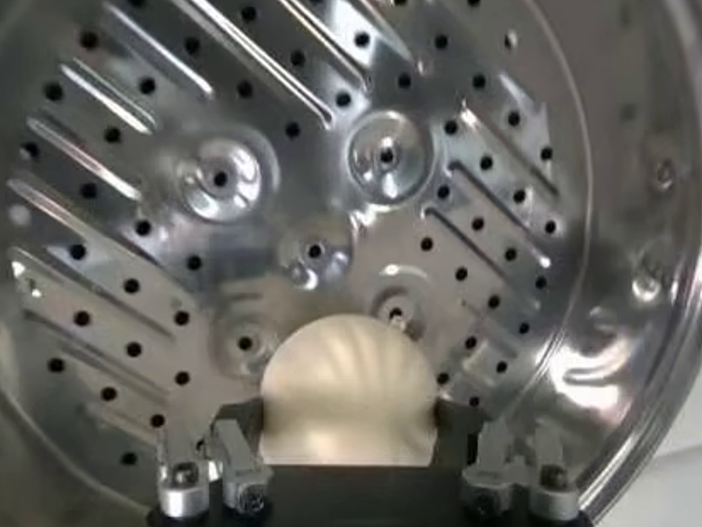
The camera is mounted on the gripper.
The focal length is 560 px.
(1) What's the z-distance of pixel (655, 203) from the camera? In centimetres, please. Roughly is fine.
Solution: 25
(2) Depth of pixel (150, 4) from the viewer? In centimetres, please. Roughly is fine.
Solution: 21
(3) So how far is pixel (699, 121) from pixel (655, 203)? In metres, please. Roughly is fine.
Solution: 0.04
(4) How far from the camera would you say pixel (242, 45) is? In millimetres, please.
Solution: 225
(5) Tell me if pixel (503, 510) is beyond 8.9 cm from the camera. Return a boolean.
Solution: True
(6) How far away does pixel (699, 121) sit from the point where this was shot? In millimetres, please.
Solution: 212
